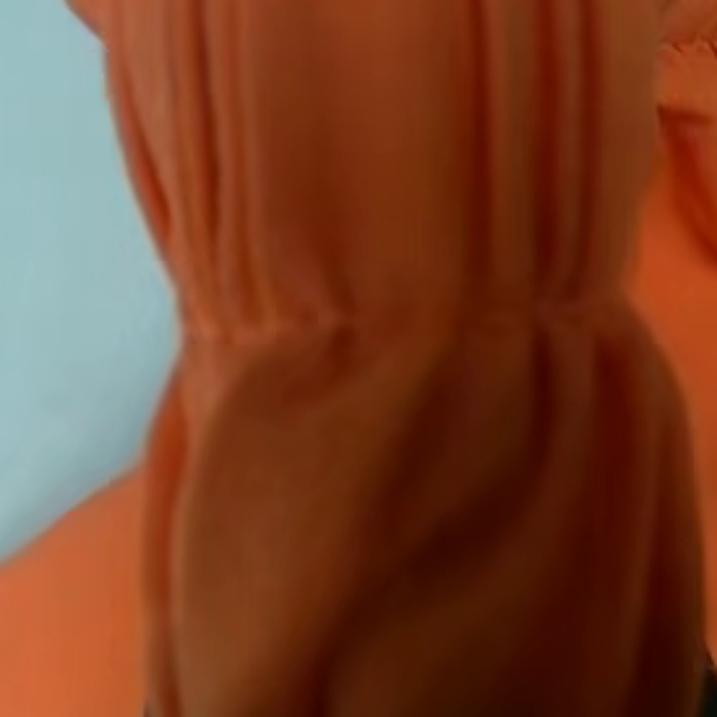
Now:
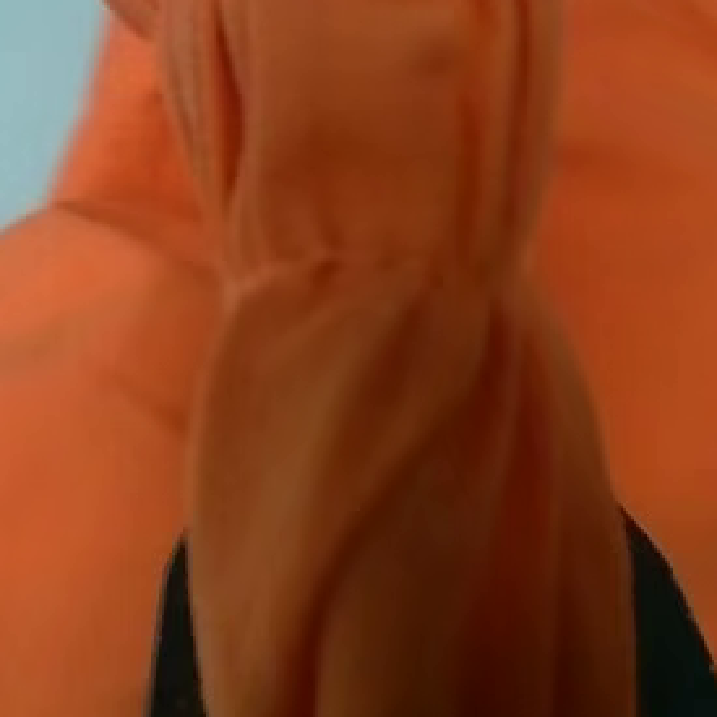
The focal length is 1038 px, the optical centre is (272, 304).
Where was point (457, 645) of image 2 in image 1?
on the gripper
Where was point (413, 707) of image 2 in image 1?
on the gripper
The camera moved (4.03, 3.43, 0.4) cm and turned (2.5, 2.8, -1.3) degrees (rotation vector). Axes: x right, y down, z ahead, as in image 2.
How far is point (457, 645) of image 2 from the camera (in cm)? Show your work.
In image 1: it moves with the camera, so can't triangulate
Depth ≈ 7.1 cm
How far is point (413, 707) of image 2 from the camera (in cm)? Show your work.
In image 1: it moves with the camera, so can't triangulate
Depth ≈ 7.1 cm
